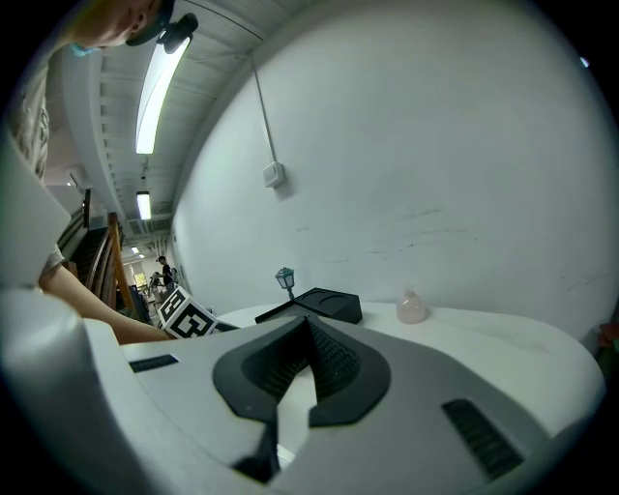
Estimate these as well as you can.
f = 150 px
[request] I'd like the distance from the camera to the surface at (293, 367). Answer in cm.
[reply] 8.4 centimeters
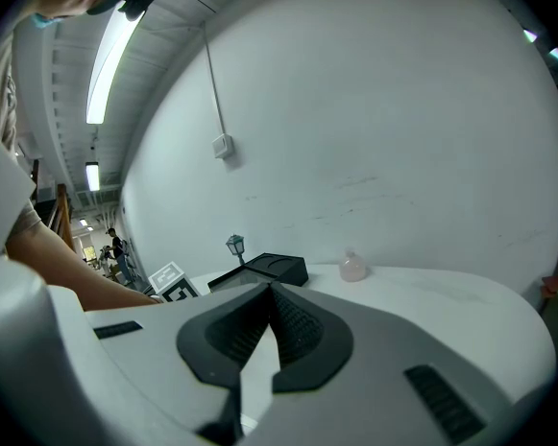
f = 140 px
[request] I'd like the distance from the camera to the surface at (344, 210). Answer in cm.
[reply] 45.0 centimeters
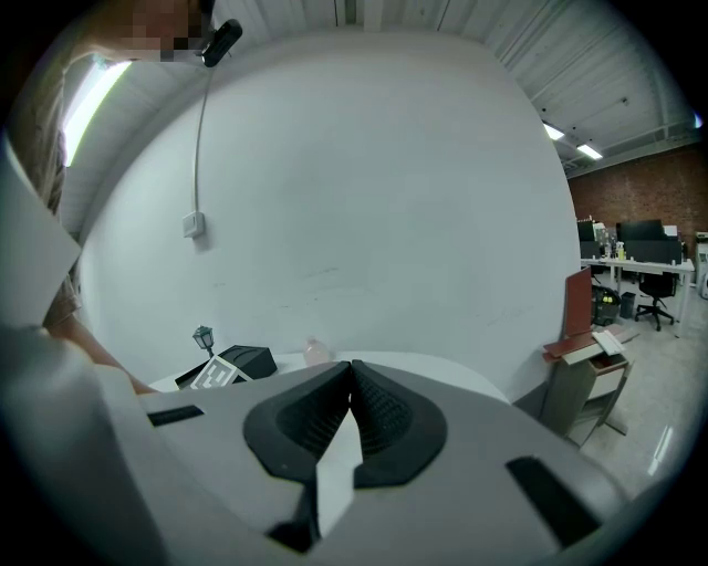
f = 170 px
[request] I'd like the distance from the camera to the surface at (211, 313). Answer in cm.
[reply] 55.7 centimeters
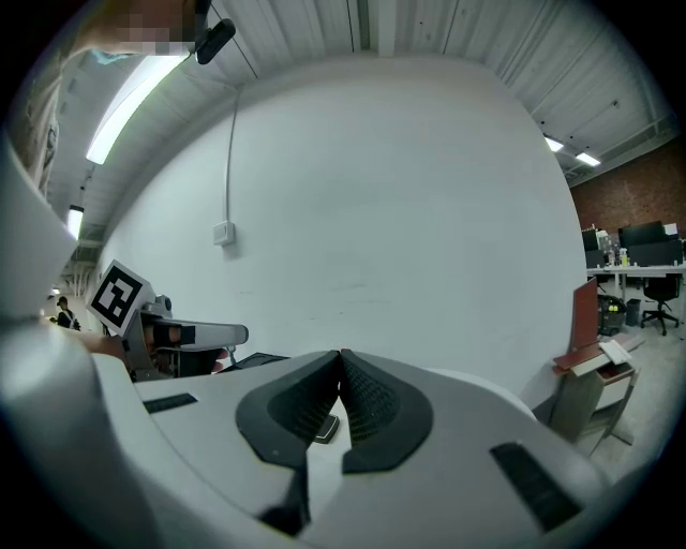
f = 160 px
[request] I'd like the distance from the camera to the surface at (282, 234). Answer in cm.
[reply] 58.0 centimeters
